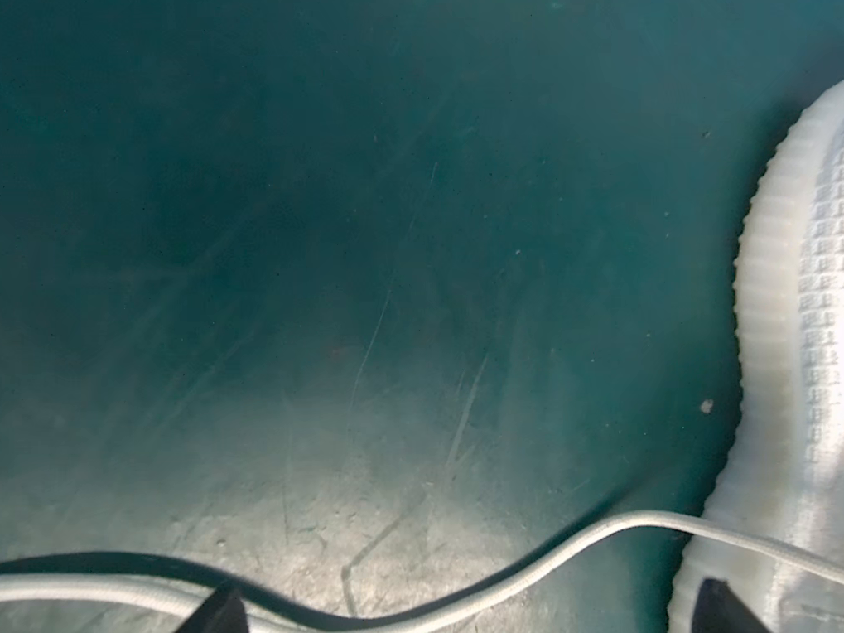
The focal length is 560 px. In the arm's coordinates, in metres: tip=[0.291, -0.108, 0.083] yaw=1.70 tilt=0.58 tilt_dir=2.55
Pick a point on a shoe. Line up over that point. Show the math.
Shoe: at (837, 341)
Going straight down, the gripper lands at: (359, 452)
Offset right in the picture ~ 0.150 m
Offset up in the picture ~ 0.027 m
Picture right, in the arm's axes = (cos(yaw), sin(yaw)) = (cos(1.70), sin(1.70)) = (-0.129, 0.992)
Picture up, in the arm's axes = (-sin(yaw), cos(yaw)) = (-0.992, -0.129)
Move = offset right * picture right + offset up * picture up = 0.150 * (-0.129, 0.992) + 0.027 * (-0.992, -0.129) = (-0.046, 0.145) m
Target = tip + move = (0.291, -0.108) + (-0.046, 0.145) = (0.245, 0.037) m
Distance to move = sqrt((-0.046)**2 + 0.145**2) = 0.152 m
Lined up already (within 0.02 m)? 0.152 >= 0.02, so no
